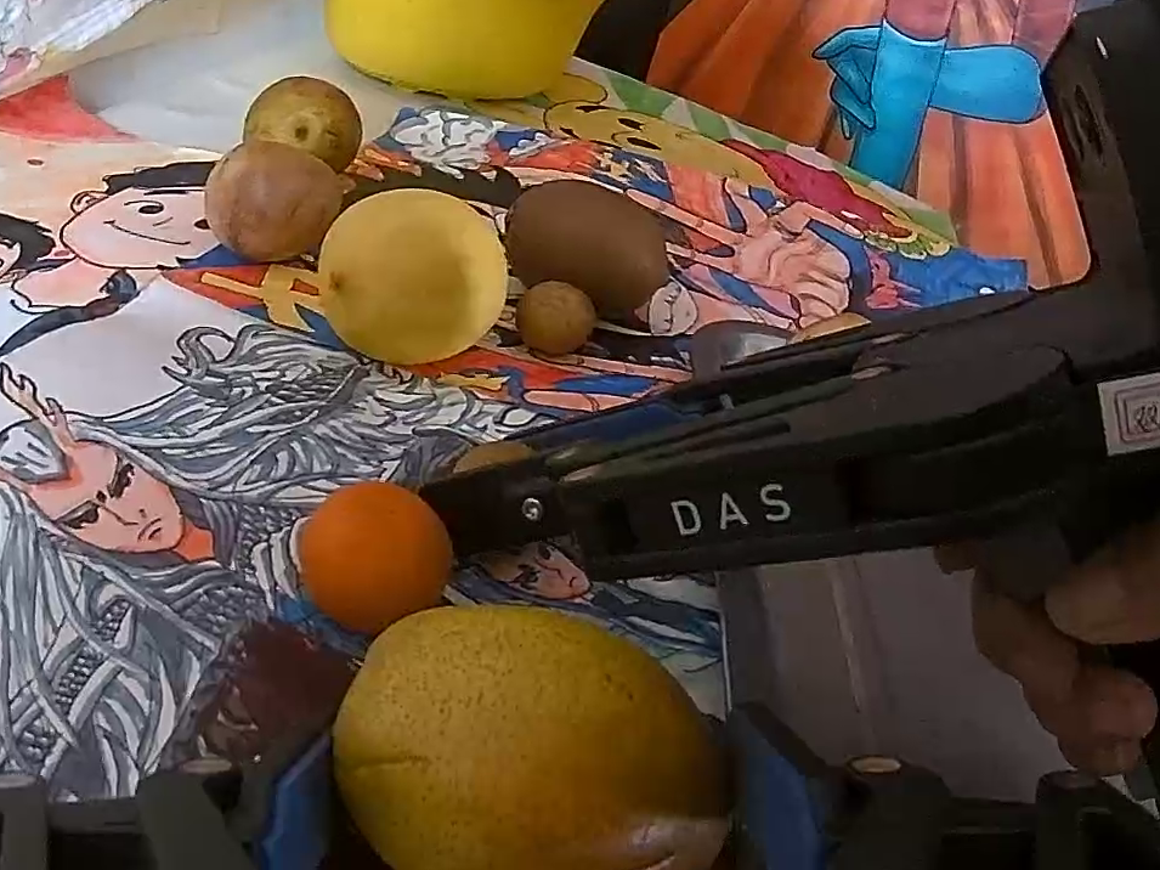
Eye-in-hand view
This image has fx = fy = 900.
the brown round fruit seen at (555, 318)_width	1.1 inches
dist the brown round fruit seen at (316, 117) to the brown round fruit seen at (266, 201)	3.0 inches
